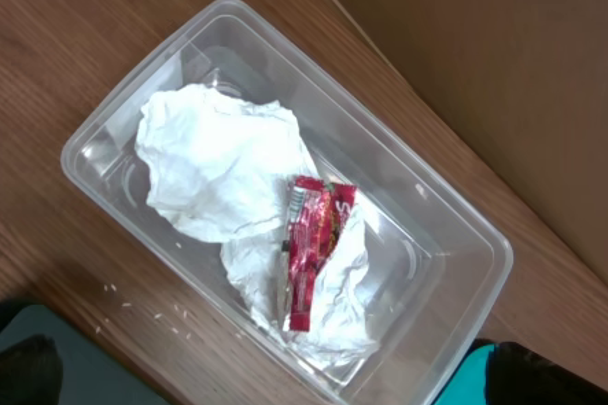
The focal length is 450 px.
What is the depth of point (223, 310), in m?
0.381
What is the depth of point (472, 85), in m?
0.437
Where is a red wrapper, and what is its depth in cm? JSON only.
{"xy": [321, 201], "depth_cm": 40.1}
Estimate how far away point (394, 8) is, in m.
0.442
